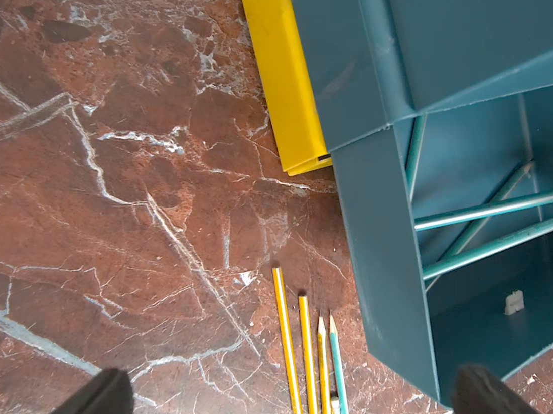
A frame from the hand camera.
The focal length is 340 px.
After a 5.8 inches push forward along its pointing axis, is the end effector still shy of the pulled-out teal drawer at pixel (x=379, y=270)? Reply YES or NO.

NO

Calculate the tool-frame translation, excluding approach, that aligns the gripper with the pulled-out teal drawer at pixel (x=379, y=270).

It's 1.9 inches to the right and 1.1 inches down.

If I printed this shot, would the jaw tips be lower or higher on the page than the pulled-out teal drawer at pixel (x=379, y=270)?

In the shot, the jaw tips appear lower than the pulled-out teal drawer at pixel (x=379, y=270).

